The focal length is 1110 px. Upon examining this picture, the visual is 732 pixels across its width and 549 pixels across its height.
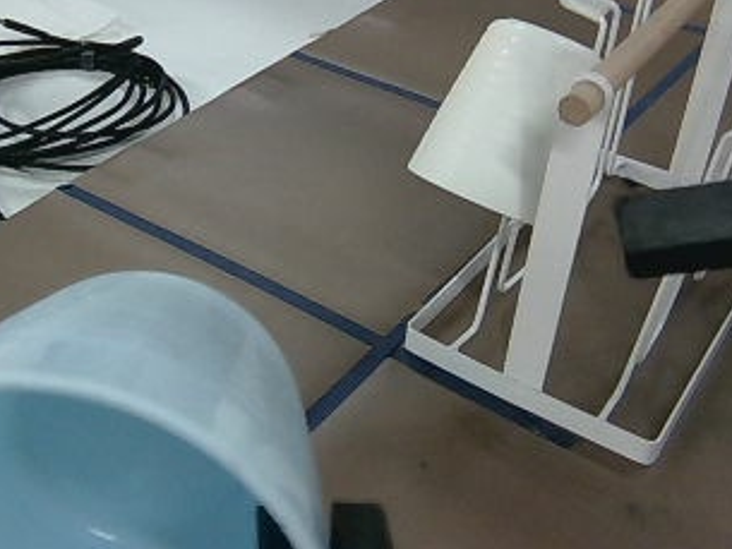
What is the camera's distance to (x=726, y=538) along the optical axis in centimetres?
50.6

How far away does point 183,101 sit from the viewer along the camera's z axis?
2.990 feet

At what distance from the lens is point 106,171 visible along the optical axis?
694 millimetres

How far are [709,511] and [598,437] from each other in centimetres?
5.5

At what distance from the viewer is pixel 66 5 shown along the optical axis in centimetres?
104.6

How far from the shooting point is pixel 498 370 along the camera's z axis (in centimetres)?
57.6

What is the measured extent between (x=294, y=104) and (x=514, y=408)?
313 mm

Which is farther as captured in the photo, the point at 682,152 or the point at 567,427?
the point at 682,152

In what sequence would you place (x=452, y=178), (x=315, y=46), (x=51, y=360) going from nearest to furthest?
(x=51, y=360) < (x=452, y=178) < (x=315, y=46)

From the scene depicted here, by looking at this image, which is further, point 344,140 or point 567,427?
point 344,140

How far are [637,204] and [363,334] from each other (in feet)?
0.834

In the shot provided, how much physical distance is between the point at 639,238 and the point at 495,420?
0.721ft

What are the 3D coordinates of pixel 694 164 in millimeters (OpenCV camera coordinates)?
(198, -68, 696)

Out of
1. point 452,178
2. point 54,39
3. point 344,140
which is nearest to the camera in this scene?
point 452,178

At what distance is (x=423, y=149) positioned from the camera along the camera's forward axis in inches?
20.53

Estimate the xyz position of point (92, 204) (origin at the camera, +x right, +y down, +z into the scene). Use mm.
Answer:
(-166, -42, 664)

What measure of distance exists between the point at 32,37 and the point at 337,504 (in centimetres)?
90.3

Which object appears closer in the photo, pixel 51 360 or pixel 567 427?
pixel 51 360

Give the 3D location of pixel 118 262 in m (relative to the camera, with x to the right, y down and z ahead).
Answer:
(-0.139, -0.006, 0.621)

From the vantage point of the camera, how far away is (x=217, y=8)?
3.507 feet

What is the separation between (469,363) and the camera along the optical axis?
0.562 m

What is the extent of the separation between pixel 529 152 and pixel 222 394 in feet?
1.196

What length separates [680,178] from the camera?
2.327ft
